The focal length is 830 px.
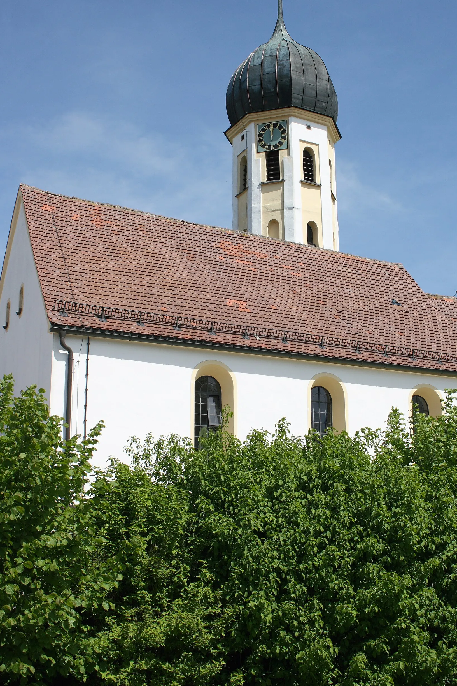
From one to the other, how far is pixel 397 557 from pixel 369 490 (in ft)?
3.28

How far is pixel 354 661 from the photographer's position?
35.6 feet

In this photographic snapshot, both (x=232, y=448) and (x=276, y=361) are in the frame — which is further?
(x=276, y=361)

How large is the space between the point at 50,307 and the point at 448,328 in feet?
38.9

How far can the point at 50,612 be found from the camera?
921 centimetres

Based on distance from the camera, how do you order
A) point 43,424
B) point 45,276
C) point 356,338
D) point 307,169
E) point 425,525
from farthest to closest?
point 307,169 → point 356,338 → point 45,276 → point 425,525 → point 43,424

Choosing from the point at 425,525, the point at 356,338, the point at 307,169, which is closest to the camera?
the point at 425,525

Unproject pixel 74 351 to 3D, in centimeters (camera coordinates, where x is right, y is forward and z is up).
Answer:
(-293, 1580, -15)

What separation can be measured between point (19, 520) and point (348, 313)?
1342 centimetres

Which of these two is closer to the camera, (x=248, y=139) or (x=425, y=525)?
(x=425, y=525)

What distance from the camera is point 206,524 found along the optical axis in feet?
38.3

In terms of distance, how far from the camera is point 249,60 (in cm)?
3579

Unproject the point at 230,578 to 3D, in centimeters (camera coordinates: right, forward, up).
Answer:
(3, 1133, -319)

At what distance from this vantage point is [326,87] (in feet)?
116

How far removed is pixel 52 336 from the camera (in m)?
15.7

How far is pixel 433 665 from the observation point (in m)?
11.0

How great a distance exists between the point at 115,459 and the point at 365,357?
28.6 feet

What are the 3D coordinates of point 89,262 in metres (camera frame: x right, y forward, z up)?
(-3.03, 18.05, 1.74)

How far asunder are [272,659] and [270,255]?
1332cm

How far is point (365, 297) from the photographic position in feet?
74.5

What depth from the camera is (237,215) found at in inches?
1397

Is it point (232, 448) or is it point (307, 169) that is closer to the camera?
point (232, 448)

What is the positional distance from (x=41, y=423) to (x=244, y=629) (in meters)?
4.06
